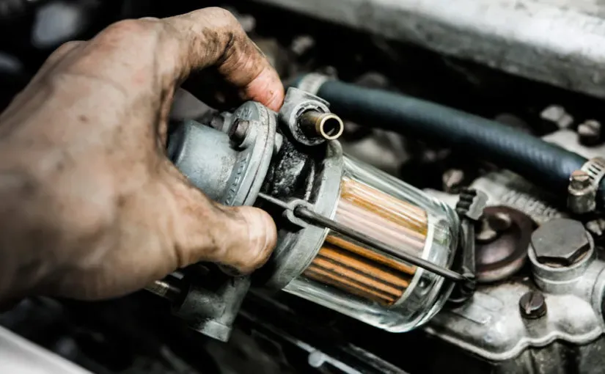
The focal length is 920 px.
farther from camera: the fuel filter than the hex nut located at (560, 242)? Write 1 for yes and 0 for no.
0
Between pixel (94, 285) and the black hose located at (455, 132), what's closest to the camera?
The nearer one is pixel (94, 285).
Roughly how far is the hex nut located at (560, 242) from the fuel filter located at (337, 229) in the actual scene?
The distance is about 10.9 cm.
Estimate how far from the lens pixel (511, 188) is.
Depth: 43.3 cm.
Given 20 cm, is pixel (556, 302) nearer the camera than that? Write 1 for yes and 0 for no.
0
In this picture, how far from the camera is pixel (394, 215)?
That's 36.8 cm.
